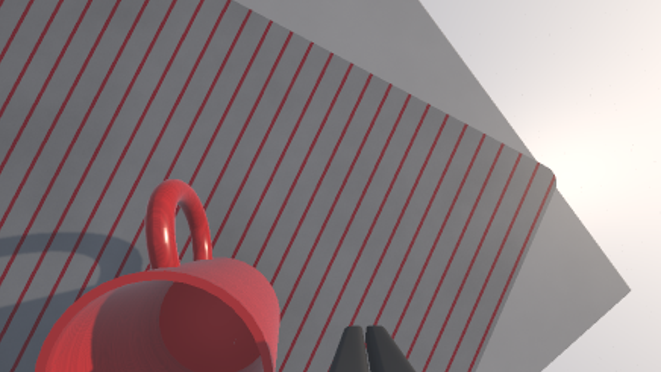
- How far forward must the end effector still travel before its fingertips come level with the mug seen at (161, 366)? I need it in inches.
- Approximately 2.5 in.
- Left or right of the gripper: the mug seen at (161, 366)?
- Easy: left.
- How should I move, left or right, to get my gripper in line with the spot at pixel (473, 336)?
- The answer is right.
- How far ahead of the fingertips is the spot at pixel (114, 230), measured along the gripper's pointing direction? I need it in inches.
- Roughly 4.3 in.
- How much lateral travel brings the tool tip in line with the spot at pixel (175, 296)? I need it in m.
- Roughly 0.100 m to the left.
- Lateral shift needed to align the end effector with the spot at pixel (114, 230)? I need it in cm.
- Around 13.5 cm to the left.
